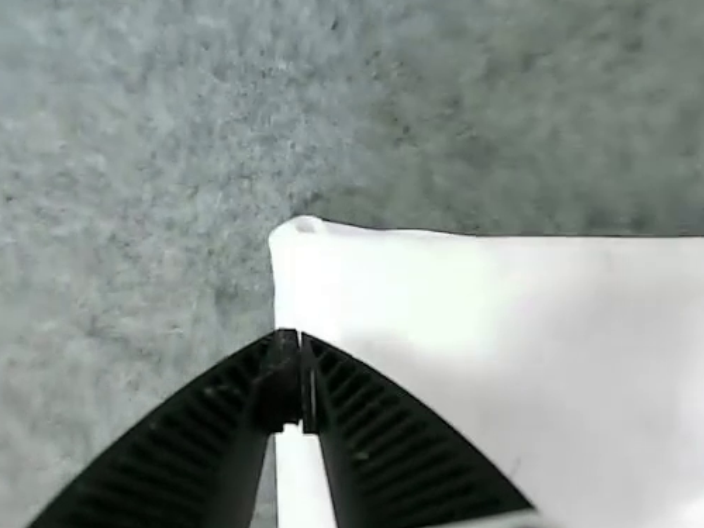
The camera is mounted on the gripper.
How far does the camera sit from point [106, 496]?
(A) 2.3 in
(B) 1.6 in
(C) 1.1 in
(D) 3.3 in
D
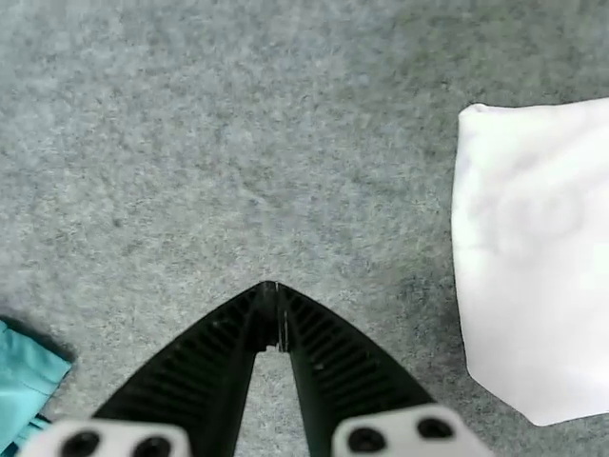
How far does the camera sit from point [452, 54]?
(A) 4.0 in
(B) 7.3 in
B
